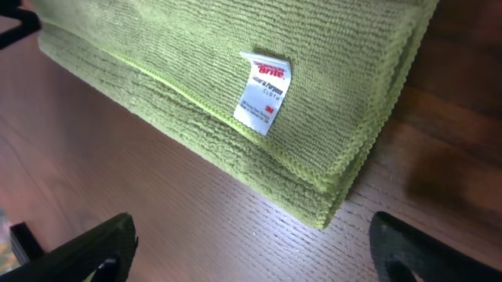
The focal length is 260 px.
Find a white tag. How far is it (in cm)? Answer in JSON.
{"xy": [269, 81], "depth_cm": 11.5}
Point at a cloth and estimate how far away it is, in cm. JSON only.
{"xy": [330, 117], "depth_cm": 10.4}
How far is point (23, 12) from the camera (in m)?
0.233
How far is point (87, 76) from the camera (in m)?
0.223
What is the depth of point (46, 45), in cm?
25.6
